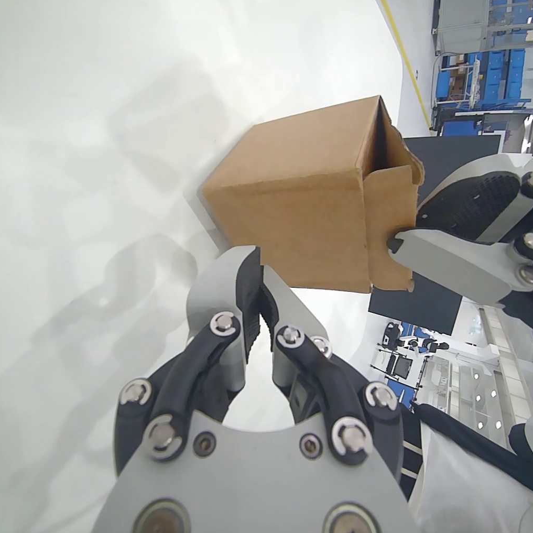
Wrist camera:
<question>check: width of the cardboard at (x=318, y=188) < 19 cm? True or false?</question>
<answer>True</answer>
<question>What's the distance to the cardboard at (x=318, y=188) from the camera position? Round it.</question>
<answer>That's 11 cm.</answer>
